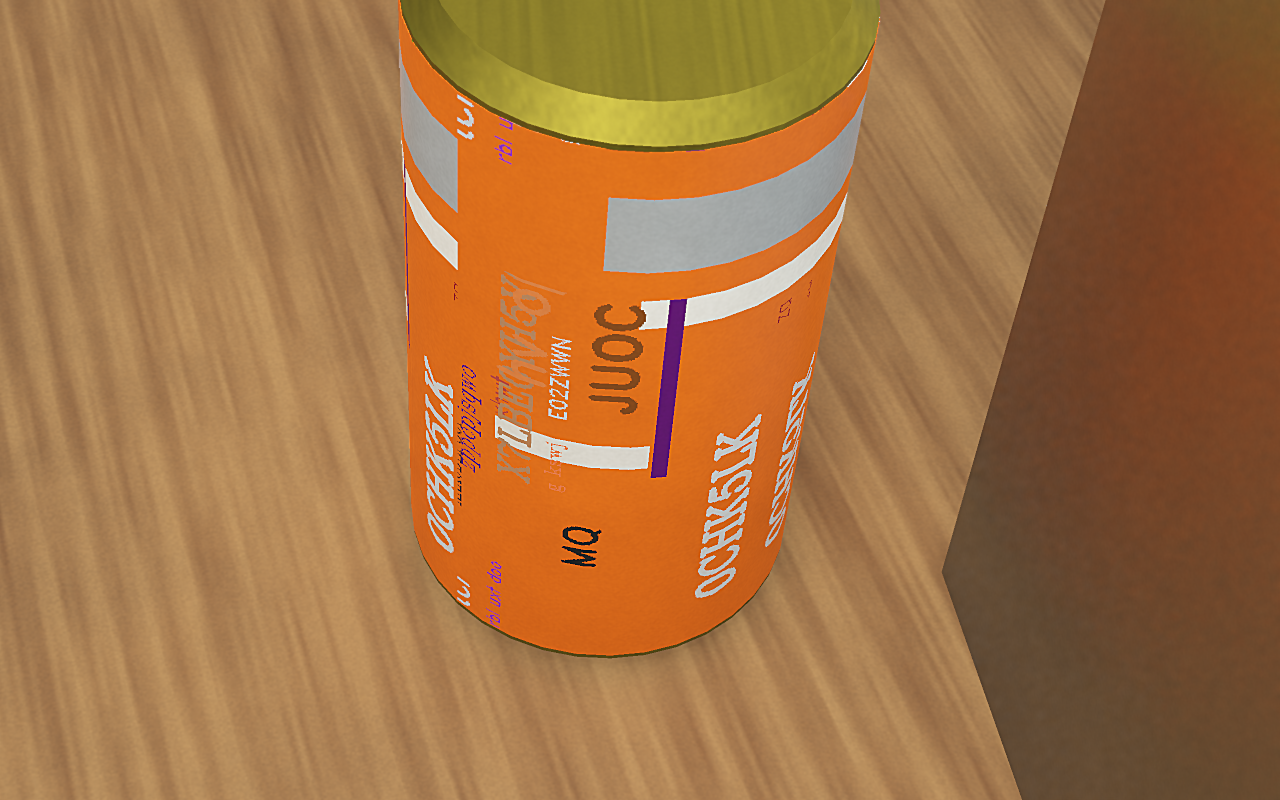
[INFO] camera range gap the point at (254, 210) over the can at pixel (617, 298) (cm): 13.5
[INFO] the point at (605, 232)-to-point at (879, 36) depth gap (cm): 19.4
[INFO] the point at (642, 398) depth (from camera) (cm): 30.3
